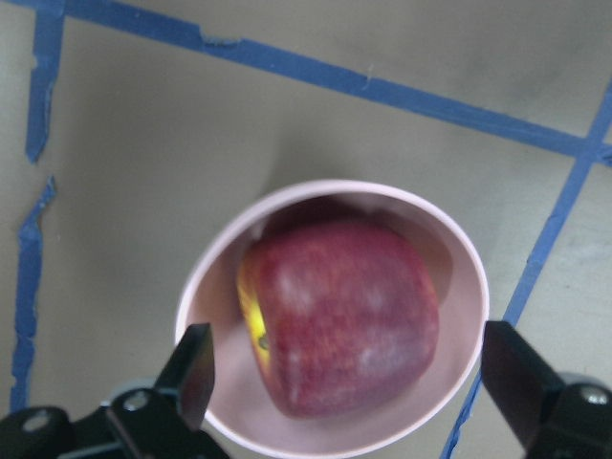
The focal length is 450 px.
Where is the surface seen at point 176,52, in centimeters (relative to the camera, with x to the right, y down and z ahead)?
(-5.5, -7.0, 17.8)

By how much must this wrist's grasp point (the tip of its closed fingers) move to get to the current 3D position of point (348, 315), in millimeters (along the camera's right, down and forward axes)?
(1, -7, 2)

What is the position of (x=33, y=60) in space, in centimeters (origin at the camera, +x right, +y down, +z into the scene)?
(-10.9, -6.5, 17.3)

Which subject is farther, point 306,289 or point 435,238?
point 435,238

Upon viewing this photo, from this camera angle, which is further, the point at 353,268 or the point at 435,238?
the point at 435,238

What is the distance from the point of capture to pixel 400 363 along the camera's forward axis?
0.169 meters

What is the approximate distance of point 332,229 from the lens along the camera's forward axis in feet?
0.585

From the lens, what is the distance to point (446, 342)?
191 mm

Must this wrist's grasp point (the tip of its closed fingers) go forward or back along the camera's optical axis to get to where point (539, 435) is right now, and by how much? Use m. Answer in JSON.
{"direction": "back", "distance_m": 0.079}

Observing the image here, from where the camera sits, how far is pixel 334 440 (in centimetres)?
19.2

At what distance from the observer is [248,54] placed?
18.2 centimetres

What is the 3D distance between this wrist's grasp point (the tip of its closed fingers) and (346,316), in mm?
7

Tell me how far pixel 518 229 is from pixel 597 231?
4.5 cm

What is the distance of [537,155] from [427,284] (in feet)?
0.301

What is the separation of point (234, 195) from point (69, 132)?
7.2 cm

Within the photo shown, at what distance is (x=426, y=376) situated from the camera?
0.195 meters

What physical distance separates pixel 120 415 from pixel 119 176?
123 mm

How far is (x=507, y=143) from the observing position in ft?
0.691

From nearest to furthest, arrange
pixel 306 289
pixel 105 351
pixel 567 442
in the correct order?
pixel 567 442, pixel 306 289, pixel 105 351

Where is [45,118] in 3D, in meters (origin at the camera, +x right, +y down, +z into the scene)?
(-0.108, -0.044, 0.180)

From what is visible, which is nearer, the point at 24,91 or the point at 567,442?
the point at 567,442

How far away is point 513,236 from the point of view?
22.8 centimetres

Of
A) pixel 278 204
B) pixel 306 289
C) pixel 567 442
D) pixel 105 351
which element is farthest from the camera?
pixel 105 351

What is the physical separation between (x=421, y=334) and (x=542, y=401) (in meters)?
0.066

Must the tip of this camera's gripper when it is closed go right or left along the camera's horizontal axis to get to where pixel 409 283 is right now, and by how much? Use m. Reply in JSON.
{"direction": "right", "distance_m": 0.025}

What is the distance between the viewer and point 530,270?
237 millimetres

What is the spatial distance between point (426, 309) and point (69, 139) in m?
0.160
